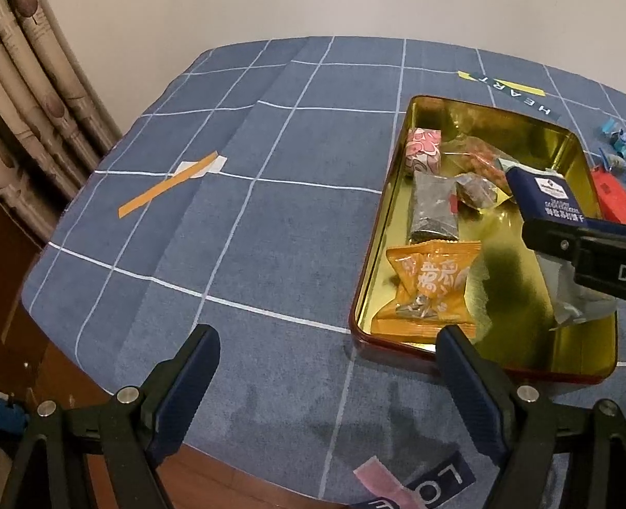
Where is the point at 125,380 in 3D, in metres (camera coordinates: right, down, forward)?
(-0.154, 0.104, 0.214)

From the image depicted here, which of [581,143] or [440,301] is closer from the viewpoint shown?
[440,301]

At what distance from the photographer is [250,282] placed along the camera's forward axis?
245 millimetres

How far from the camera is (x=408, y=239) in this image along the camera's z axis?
0.734ft

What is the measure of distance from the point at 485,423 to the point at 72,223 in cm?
45.2

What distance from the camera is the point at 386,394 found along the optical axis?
0.186 m

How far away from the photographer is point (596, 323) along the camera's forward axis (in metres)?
0.152

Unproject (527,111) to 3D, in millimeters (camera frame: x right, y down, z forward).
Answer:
(269, -179, 306)

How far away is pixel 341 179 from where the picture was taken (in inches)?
11.24

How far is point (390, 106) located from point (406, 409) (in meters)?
0.313

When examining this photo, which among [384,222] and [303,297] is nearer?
[384,222]

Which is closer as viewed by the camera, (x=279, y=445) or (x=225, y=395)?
(x=279, y=445)

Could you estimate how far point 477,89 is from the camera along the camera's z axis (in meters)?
0.337

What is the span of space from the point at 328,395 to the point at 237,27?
627 mm

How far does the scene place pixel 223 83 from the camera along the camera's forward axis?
1.425ft

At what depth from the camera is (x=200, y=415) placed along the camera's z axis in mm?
197

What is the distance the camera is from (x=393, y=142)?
0.301 m

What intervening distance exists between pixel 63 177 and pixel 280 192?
825mm

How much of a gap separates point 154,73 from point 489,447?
2.851 feet

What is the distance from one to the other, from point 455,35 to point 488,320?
467mm

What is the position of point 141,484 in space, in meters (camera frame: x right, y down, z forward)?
(-0.035, 0.046, 0.045)

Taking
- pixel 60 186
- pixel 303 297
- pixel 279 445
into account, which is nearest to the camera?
pixel 279 445

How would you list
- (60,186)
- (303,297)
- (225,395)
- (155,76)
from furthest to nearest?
(60,186) → (155,76) → (303,297) → (225,395)
